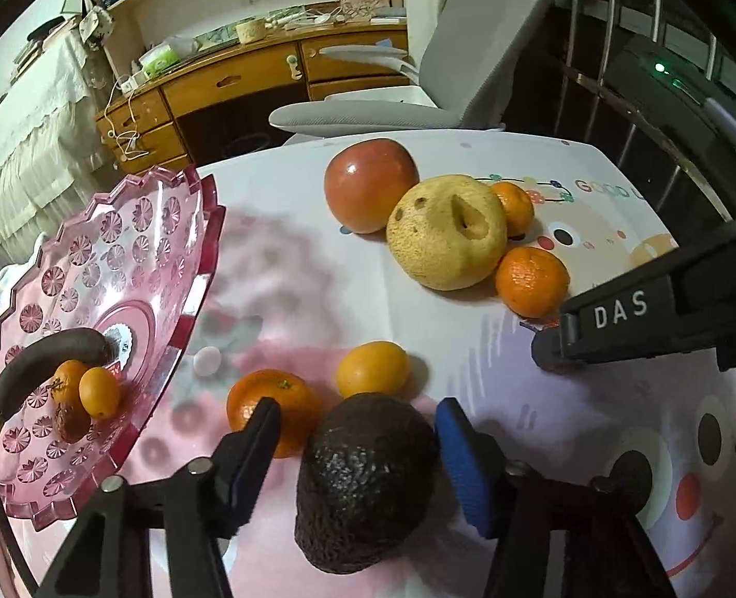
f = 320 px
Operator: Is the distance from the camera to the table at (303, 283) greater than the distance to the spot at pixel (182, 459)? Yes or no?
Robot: Yes
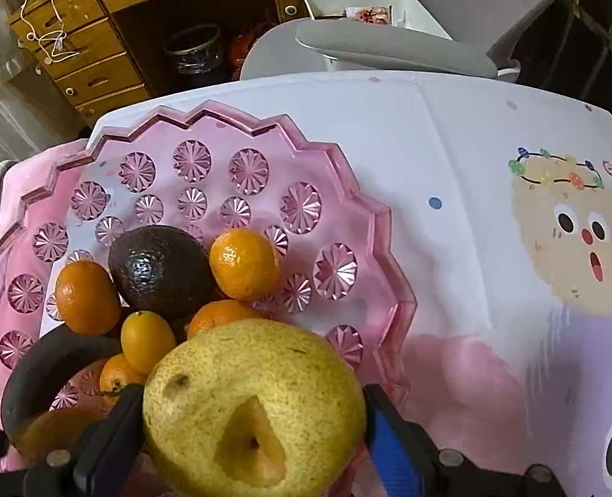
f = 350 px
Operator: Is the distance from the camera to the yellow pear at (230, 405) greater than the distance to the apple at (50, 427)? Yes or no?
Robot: No
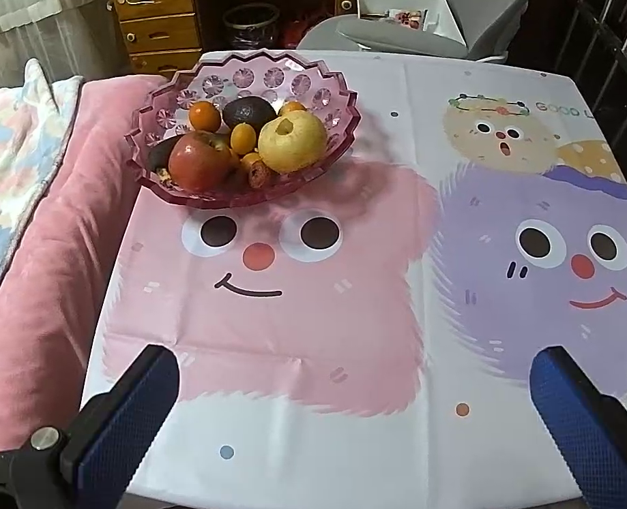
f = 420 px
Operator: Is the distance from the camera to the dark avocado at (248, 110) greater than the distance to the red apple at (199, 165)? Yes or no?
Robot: Yes
